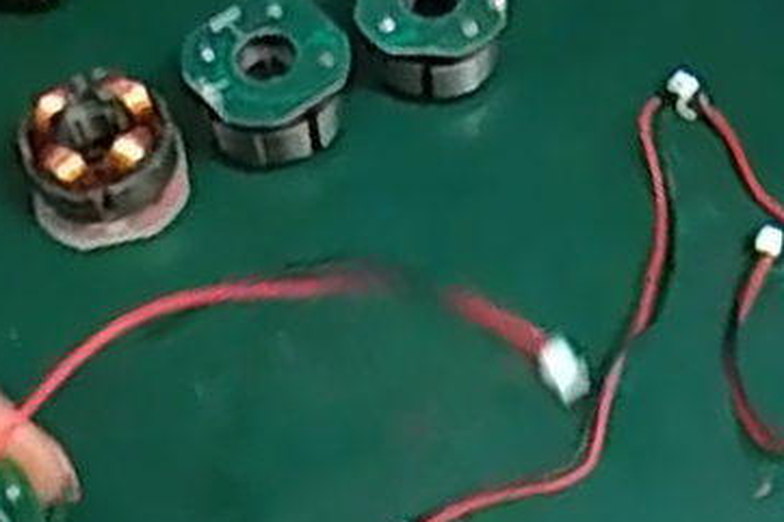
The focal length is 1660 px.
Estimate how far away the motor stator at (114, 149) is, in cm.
33.3
